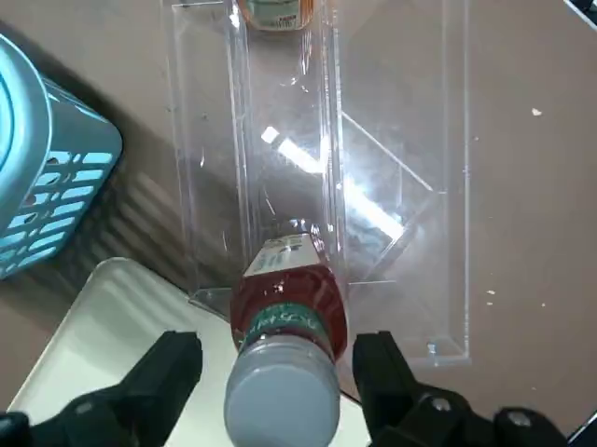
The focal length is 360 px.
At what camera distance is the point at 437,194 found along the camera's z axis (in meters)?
0.387

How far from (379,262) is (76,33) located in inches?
15.63

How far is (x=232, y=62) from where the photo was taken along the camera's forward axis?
370 millimetres

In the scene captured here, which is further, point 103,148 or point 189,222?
point 189,222

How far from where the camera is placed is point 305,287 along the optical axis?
7.09 inches

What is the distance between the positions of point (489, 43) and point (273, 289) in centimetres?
35.7

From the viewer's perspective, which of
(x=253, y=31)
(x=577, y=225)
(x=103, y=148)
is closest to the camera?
(x=103, y=148)

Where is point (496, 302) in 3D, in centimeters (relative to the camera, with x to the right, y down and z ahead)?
(21.9, 8.4, 40.2)

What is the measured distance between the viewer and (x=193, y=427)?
41.7cm

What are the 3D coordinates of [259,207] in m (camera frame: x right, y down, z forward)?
(-0.045, -0.022, 0.389)

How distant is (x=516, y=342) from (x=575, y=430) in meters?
0.133

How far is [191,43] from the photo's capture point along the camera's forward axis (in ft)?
1.208

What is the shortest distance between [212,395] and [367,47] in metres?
0.418

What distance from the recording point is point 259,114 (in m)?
0.376

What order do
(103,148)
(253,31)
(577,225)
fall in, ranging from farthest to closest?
(577,225), (253,31), (103,148)

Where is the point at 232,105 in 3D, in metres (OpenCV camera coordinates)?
(-0.072, -0.127, 0.376)

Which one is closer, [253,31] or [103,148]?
[103,148]

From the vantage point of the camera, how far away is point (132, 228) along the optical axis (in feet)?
1.290

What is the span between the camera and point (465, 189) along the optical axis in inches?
15.23

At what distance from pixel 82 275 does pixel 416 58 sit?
1.411 ft

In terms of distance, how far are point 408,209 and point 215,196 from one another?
0.208 m

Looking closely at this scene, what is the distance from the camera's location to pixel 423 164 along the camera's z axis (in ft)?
1.258
